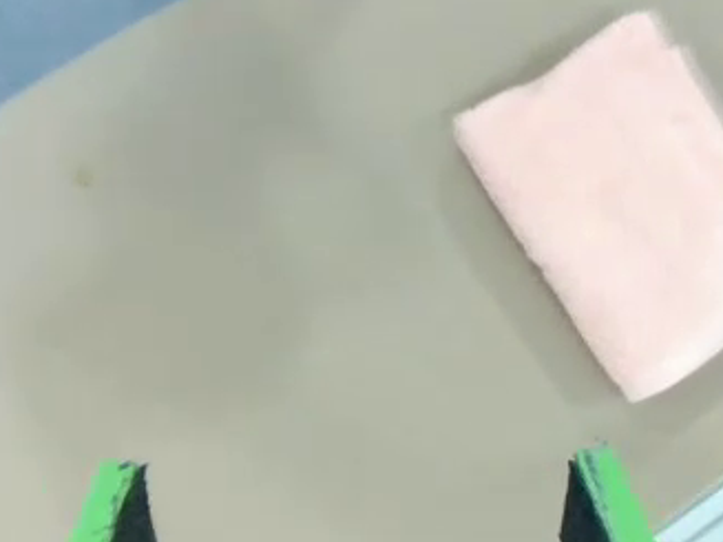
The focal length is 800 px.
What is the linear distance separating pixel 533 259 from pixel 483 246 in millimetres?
54

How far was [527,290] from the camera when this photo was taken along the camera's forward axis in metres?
0.638

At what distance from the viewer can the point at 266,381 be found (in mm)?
626

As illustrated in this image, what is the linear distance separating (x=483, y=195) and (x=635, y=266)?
0.140m

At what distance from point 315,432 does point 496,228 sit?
0.218 meters

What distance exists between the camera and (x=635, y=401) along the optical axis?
0.626 m

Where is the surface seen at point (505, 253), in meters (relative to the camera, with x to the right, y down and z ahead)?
(0.116, -0.014, 0.642)

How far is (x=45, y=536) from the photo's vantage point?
60.5cm

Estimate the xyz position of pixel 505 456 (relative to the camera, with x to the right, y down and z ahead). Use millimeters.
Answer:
(114, 147, 619)

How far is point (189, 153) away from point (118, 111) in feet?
0.249

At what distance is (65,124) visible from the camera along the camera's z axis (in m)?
0.656

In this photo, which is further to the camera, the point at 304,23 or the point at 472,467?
the point at 304,23

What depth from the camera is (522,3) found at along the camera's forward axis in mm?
674

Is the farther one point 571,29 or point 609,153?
point 571,29

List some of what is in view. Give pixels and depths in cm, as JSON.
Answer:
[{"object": "towel", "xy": [633, 195], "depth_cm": 58.9}]

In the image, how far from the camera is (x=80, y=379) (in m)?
0.624

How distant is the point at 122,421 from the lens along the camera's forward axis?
2.033 ft
